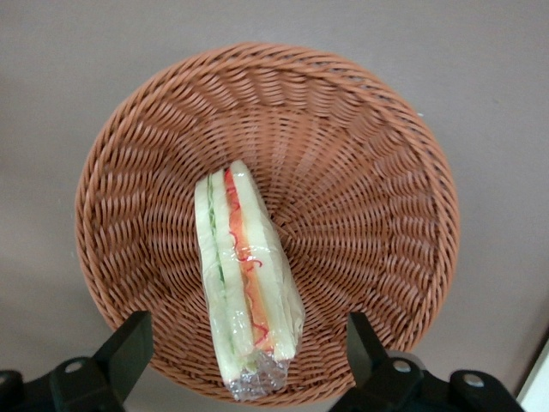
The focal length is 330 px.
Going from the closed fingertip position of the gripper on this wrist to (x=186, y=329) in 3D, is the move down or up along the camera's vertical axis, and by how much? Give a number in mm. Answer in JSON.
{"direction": "down", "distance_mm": 59}

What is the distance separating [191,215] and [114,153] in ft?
0.264

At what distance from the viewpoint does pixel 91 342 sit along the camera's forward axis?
346 millimetres

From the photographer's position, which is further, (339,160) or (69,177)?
(69,177)

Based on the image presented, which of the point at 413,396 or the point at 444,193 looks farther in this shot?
the point at 444,193

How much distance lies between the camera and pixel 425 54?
26.7 cm

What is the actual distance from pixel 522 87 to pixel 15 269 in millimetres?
489

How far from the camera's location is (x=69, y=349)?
0.349 meters

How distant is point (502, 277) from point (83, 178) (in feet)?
1.230

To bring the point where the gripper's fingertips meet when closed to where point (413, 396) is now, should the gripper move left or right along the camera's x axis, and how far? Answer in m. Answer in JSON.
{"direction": "right", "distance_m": 0.051}

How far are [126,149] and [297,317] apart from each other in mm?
175

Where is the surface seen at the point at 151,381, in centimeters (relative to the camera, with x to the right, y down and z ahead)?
(-13.5, 18.4, 35.6)

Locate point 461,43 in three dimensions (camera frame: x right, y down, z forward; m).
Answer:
(0.148, -0.134, 0.264)

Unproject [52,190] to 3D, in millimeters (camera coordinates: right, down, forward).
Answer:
(-207, -18, 305)

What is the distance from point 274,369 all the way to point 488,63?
0.283 m

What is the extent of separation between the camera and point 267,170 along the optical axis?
0.917 ft

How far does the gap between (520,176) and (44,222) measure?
43.6cm

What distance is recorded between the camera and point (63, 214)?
1.018ft

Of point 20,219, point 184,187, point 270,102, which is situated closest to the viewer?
point 270,102

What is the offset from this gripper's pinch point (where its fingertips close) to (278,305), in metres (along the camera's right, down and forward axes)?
(0.013, 0.006, 0.043)

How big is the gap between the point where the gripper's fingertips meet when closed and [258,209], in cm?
9.2

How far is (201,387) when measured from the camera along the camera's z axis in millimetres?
289

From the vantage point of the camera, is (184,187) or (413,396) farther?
(184,187)

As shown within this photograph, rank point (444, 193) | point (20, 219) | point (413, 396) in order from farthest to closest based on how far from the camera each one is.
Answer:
point (20, 219) → point (444, 193) → point (413, 396)

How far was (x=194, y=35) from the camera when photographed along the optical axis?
26.8 cm

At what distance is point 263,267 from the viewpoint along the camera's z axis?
0.716 feet

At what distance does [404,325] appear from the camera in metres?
0.270
